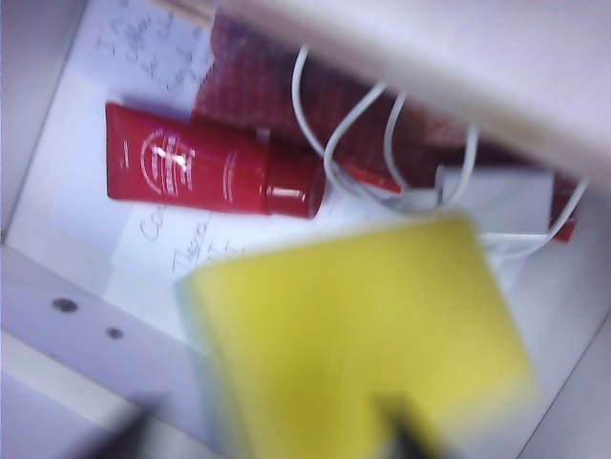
Give the depth of pixel (x=76, y=124) relative to the camera.
24.9 cm
How far is it from pixel (x=82, y=267) over to pixel (x=488, y=426)?
24.6 cm
i need the depth for pixel (x=443, y=177)
20.4 cm
